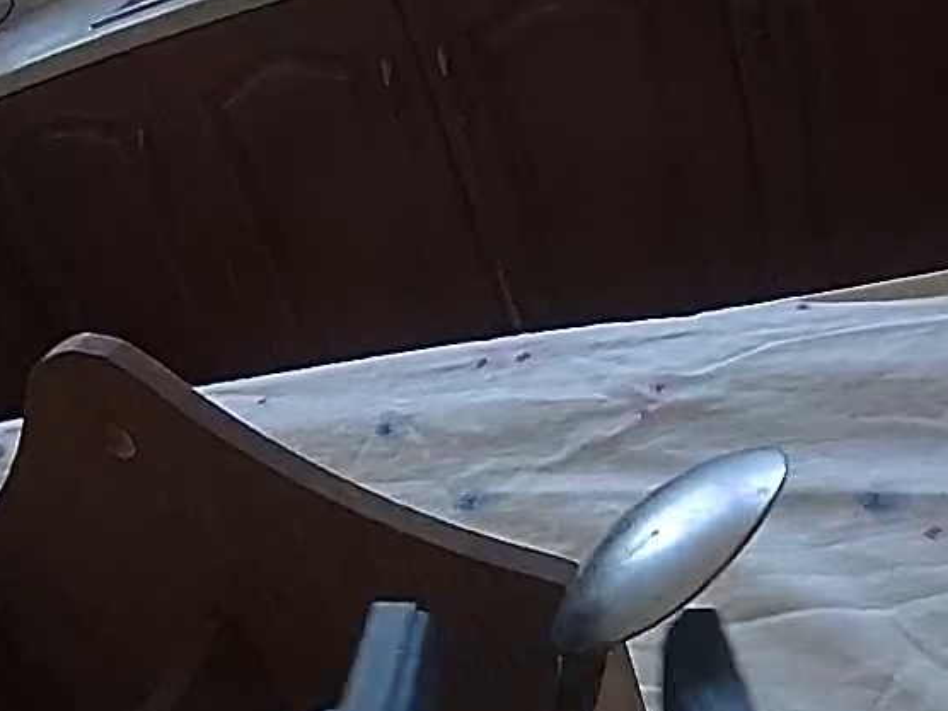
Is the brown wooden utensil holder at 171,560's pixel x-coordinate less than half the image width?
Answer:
yes
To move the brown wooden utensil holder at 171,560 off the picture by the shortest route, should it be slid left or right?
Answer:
left
